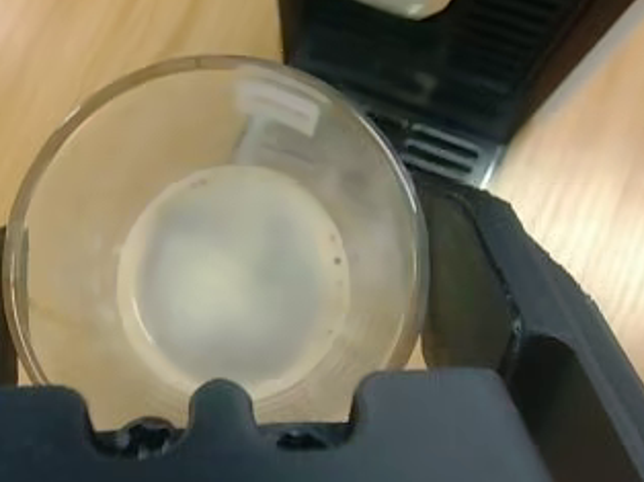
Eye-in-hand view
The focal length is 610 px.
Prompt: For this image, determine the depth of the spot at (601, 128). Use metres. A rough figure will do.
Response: 0.25

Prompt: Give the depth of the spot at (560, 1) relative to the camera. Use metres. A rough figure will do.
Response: 0.14

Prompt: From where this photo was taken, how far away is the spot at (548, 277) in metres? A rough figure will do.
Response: 0.09

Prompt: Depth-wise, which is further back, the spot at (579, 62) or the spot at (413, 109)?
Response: spot at (413, 109)

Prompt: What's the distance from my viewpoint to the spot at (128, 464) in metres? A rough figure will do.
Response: 0.05

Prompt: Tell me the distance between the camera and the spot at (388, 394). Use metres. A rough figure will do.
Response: 0.06

